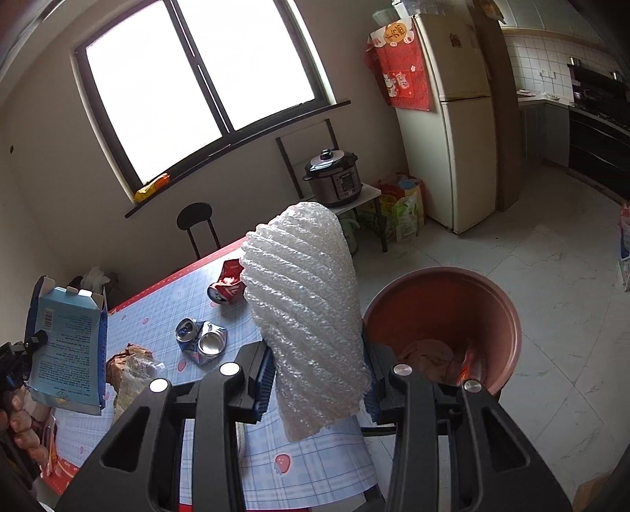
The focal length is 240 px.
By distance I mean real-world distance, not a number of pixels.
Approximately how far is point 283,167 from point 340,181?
0.45 meters

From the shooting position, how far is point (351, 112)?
1354mm

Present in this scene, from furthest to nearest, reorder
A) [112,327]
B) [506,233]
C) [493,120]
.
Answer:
1. [506,233]
2. [493,120]
3. [112,327]

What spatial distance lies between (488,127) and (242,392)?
5.452 ft

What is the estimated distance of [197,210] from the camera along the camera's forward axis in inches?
45.84

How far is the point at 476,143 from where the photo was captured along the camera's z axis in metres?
1.04

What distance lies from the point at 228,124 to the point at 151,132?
1.670 ft

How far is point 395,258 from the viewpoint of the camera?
1.46m

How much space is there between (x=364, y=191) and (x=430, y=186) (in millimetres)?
493

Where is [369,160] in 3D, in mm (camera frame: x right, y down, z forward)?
(389, -713, 1571)

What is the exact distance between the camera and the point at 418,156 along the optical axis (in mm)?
1360

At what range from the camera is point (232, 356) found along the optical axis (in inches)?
14.47

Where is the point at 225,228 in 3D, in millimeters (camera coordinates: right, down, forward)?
(-569, -214, 1474)

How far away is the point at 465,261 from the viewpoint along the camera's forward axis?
1.22 m

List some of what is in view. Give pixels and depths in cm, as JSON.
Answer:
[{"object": "brown bin", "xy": [508, 315], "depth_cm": 27.9}]

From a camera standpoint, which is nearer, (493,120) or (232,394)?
(232,394)

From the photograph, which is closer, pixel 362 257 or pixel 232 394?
pixel 232 394

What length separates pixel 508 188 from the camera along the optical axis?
1.28m
